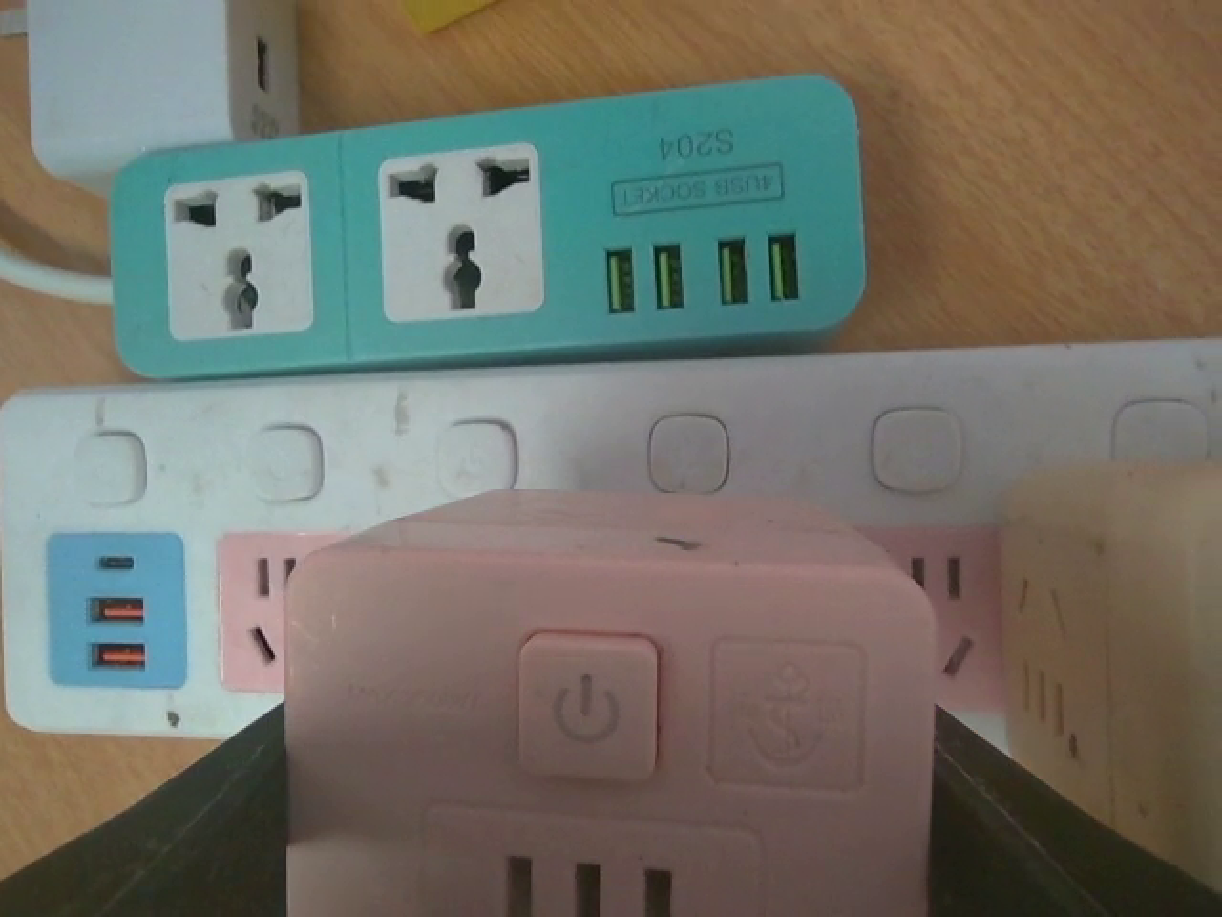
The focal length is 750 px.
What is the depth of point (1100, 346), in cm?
13.4
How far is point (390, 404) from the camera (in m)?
0.153
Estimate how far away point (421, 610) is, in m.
0.067
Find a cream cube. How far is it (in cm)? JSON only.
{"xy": [1119, 648], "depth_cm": 9.0}
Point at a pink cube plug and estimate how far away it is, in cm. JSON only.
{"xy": [611, 728], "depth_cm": 6.4}
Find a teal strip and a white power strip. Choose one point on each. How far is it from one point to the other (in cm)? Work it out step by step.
Teal strip: at (480, 222), depth ≈ 15.0 cm
White power strip: at (785, 411), depth ≈ 14.2 cm
Gap in the image plane ≈ 7.0 cm
Depth gap = 15.0 - 14.2 = 0.8 cm
Straight-line distance = √(gap in the image plane² + depth gap²) = √(7.0² + 0.8²) = 7.0 cm
